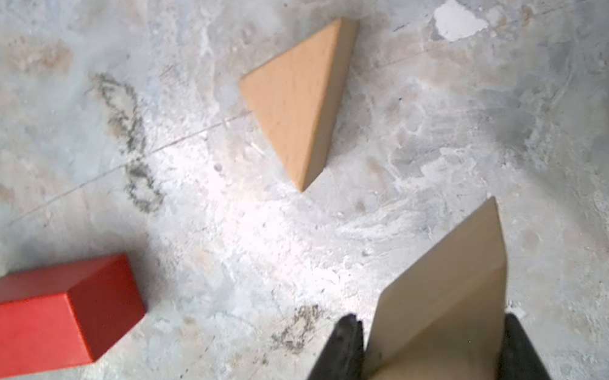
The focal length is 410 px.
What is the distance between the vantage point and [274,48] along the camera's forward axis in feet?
0.541

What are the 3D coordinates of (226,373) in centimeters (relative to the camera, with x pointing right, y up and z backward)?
(-3.1, -7.5, -21.0)

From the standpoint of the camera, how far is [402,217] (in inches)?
6.60

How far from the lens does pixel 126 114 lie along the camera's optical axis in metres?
0.190

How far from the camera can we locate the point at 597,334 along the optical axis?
0.156m

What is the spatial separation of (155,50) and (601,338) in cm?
21.4

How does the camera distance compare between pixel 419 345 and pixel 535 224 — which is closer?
pixel 419 345

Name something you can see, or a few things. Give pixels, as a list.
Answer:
- tan wedge [446,280]

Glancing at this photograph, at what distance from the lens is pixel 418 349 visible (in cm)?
8.4

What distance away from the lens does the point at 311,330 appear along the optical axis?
19.3 centimetres

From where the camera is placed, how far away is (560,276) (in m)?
0.155

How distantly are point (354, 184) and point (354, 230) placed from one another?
0.018 metres

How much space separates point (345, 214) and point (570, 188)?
3.62 inches

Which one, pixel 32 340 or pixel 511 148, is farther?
pixel 32 340

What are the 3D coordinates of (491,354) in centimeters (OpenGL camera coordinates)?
(3.7, -3.1, -8.0)

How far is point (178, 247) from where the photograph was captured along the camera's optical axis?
0.200m

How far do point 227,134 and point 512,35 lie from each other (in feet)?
0.390
